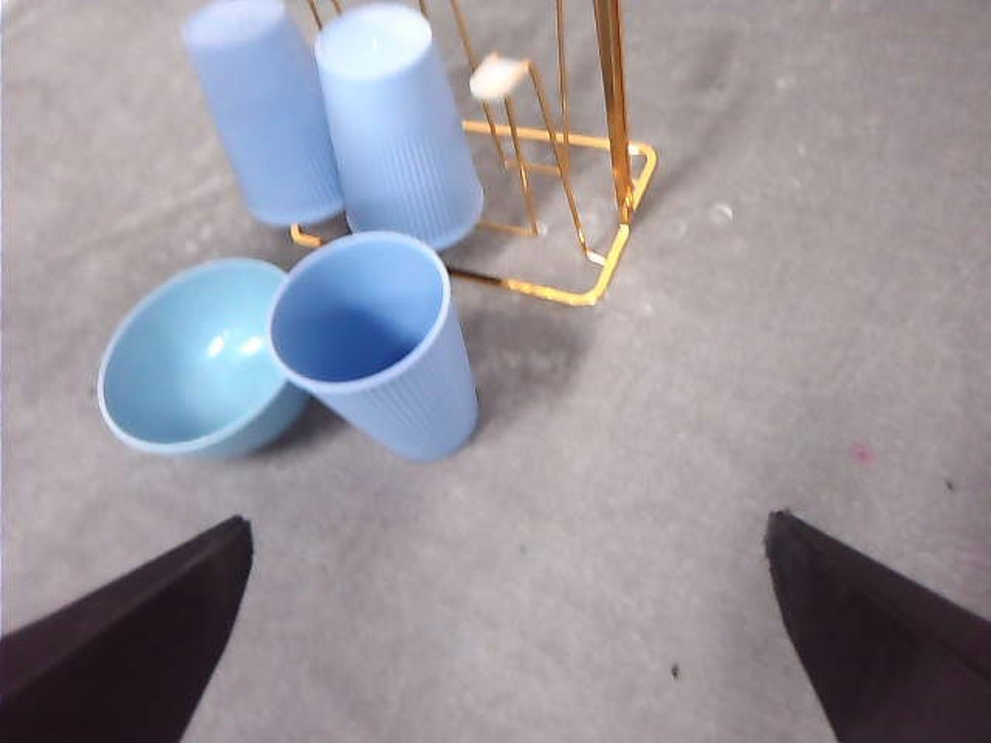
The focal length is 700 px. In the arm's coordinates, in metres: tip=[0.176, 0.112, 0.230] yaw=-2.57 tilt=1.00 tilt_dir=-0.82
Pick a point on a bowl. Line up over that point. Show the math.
Bowl: at (194, 386)
Where the gripper would land: (639, 722)
Error right in the picture ≈ -0.238 m
Error up in the picture ≈ 0.179 m
Picture right, in the arm's axes = (cos(yaw), sin(yaw)) = (cos(-2.57), sin(-2.57)) = (-0.841, -0.541)
Picture up, in the arm's axes = (-sin(yaw), cos(yaw)) = (0.541, -0.841)
Move = error right × picture right + error up × picture up = -0.238 × (-0.841, -0.541) + 0.179 × (0.541, -0.841) = (0.297, -0.022) m
New position = tip + move = (0.176, 0.112) + (0.297, -0.022) = (0.473, 0.090) m
Length of the move = √(0.297² + (-0.022)²) = 0.298 m
Lined up before moving (within 0.02 m)? 0.298 ≥ 0.02, so no
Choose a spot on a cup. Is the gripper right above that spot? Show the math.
Cup: at (363, 321)
Where the gripper would land: (639, 722)
Error right in the picture ≈ -0.110 m
Error up in the picture ≈ 0.171 m
Picture right, in the arm's axes = (cos(yaw), sin(yaw)) = (cos(-2.57), sin(-2.57)) = (-0.841, -0.541)
Picture up, in the arm's axes = (-sin(yaw), cos(yaw)) = (0.541, -0.841)
Move = error right × picture right + error up × picture up = -0.110 × (-0.841, -0.541) + 0.171 × (0.541, -0.841) = (0.185, -0.084) m
New position = tip + move = (0.176, 0.112) + (0.185, -0.084) = (0.361, 0.028) m
Length of the move = √(0.185² + (-0.084)²) = 0.203 m
Lined up (within 0.02 m)? 0.203 ≥ 0.02, so no
